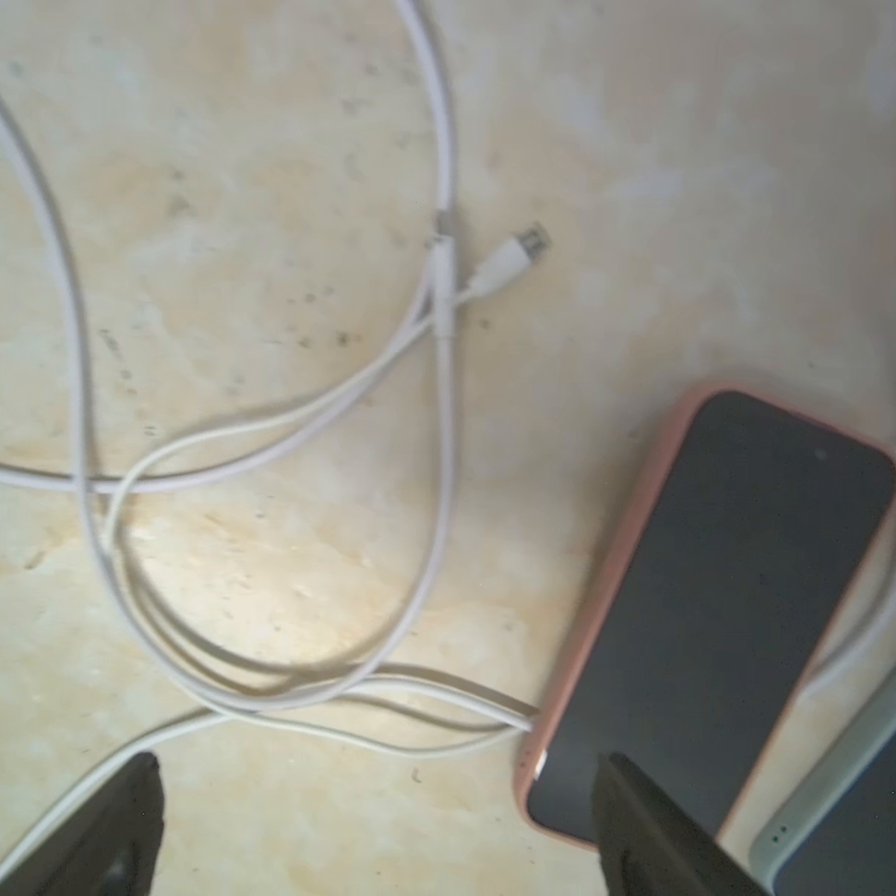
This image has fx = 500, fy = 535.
Query: For the next grasp on the pink-cased phone at (720, 605), shift left or shift right?
Result: Right.
Query: How far is it, along the gripper's heading, from the fingertips to the pink-cased phone at (720, 605)?
Result: 6.3 cm.
